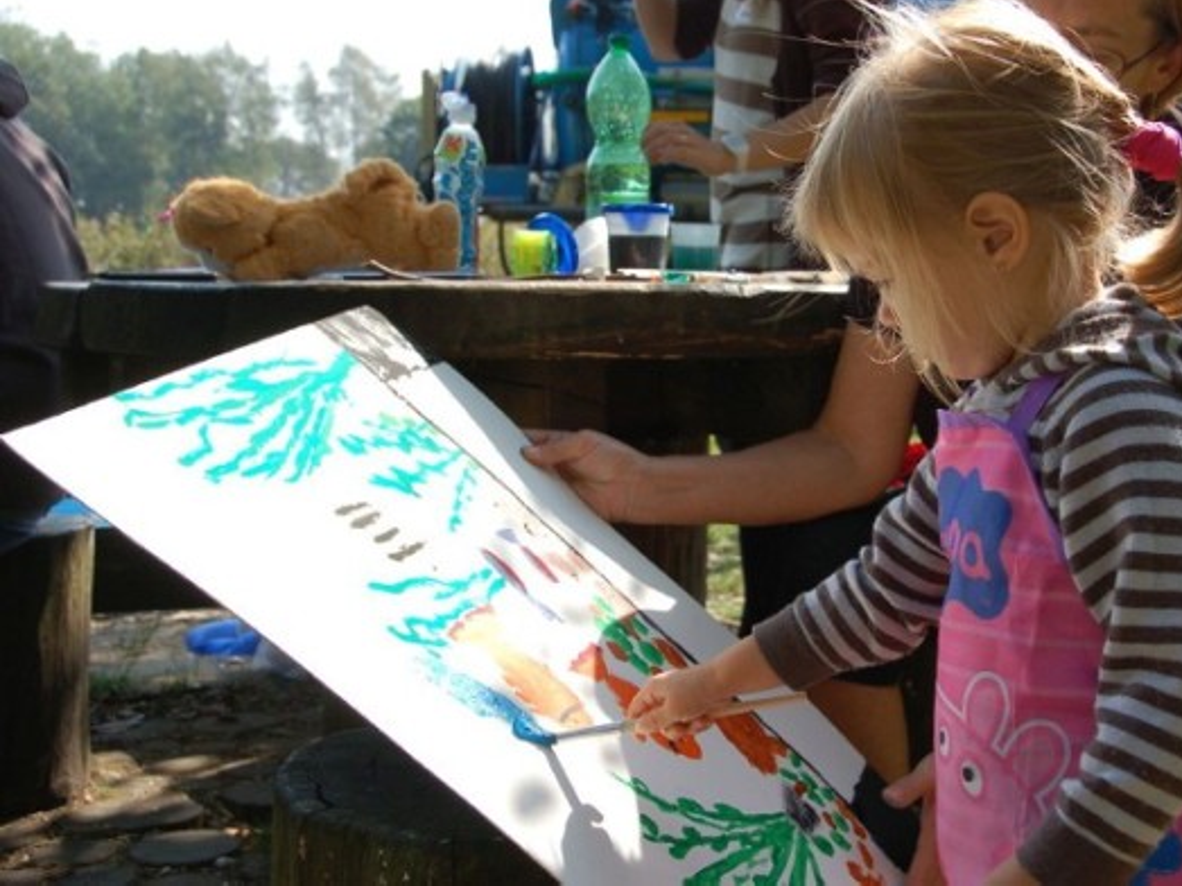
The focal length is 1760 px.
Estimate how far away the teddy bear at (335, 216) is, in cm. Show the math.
Opposite edges: (172, 228), (458, 213)
Real size ~ 39.2 cm
Size in pixels = sqrt((458 - 172)**2 + (228 - 213)**2) = 286 px
Depth = focal length * real size / size in pixels = 1760 * 39.2 / 286 = 241.2 cm
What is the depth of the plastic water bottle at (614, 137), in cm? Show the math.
Opposite edges: (618, 34), (617, 204)
Real size ~ 31.3 cm
Size in pixels = sqrt((618 - 617)**2 + (204 - 34)**2) = 170 px
Depth = focal length * real size / size in pixels = 1760 * 31.3 / 170 = 324.0 cm
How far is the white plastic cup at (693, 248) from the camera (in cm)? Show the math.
Opposite edges: (669, 245), (718, 245)
Real size ~ 9.3 cm
Size in pixels = 718 - 669 = 49 px
Depth = focal length * real size / size in pixels = 1760 * 9.3 / 49 = 334.0 cm
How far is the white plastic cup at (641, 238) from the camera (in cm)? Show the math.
Opposite edges: (637, 203), (637, 269)
Real size ~ 10.7 cm
Size in pixels = 269 - 203 = 66 px
Depth = focal length * real size / size in pixels = 1760 * 10.7 / 66 = 285.3 cm
